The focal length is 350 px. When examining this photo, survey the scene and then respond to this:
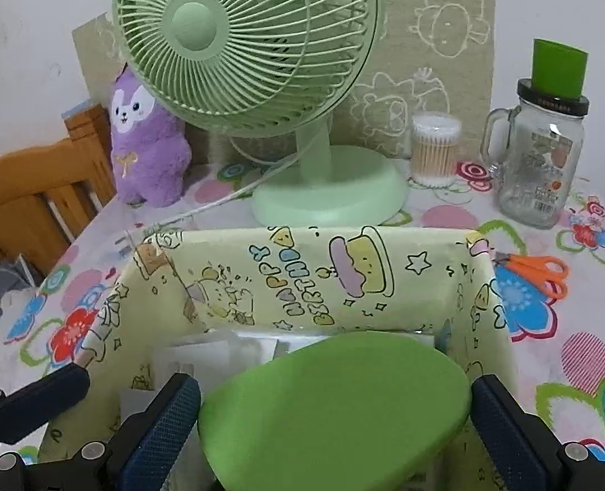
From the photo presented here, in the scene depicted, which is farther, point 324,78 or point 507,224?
point 507,224

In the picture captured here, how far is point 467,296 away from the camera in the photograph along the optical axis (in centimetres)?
15.7

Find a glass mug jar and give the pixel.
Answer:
(540, 160)

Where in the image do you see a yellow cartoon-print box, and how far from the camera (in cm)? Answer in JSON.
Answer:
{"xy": [282, 280], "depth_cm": 19.9}

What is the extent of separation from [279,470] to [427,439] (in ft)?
0.15

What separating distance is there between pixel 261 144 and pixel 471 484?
0.46 m

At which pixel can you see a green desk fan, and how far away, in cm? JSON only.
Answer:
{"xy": [242, 19], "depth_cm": 17.4}

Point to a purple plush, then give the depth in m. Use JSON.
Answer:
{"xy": [145, 143], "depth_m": 0.394}

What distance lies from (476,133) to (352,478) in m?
0.43

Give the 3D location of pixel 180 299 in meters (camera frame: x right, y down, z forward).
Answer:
(-0.081, 0.034, 0.219)

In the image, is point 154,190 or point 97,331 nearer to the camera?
point 97,331

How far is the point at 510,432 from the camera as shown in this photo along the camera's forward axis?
0.229 feet

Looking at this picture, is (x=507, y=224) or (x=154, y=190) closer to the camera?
(x=507, y=224)

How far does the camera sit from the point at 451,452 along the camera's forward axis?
0.446 ft

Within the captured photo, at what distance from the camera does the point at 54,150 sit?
0.50 meters

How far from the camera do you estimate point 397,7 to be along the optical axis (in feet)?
1.06

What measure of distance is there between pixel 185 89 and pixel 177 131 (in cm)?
19.8

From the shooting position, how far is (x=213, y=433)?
9.5 cm

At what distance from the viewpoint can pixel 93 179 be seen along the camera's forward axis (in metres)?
0.53

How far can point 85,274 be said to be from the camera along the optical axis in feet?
1.18

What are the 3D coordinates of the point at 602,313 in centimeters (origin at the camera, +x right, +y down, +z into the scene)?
(25.0, 5.0, 20.6)
